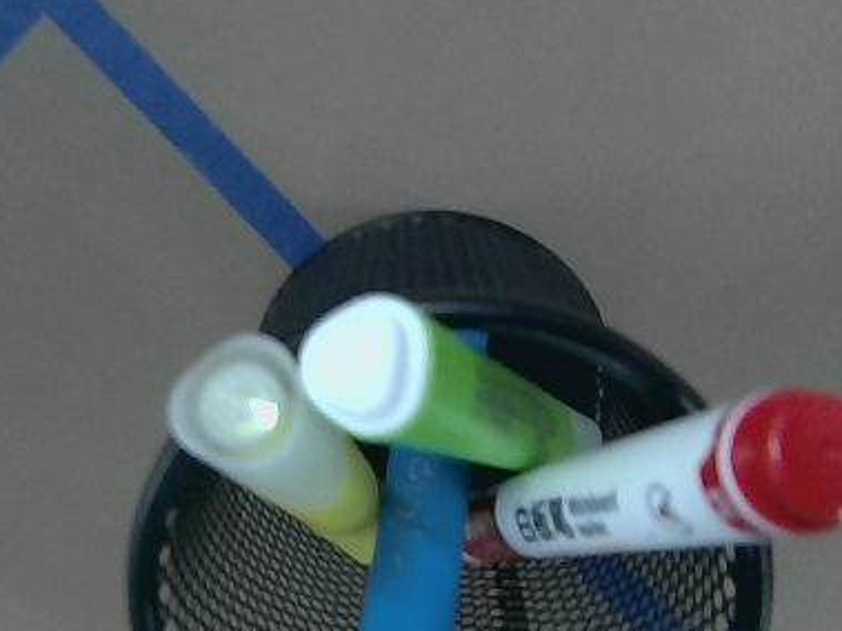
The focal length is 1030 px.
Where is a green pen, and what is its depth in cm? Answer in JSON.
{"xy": [392, 374], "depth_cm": 11.0}
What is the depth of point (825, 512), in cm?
9.8
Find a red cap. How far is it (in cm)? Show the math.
Pixel: (805, 456)
Endpoints: (806, 392), (806, 532)
Size in the image = 532 - 392 = 140 px
Actual size: about 1.4 cm
Distance = focal length * actual size / size in the image = 1030 * 1.4 / 140 = 10.3 cm
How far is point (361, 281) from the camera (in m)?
0.180
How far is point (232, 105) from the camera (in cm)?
21.6
